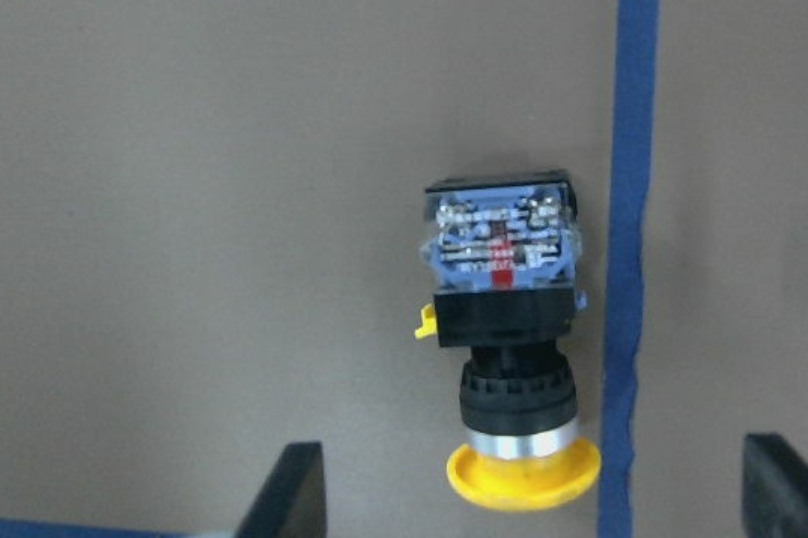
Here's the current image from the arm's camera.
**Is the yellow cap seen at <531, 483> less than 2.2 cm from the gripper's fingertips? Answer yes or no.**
Yes.

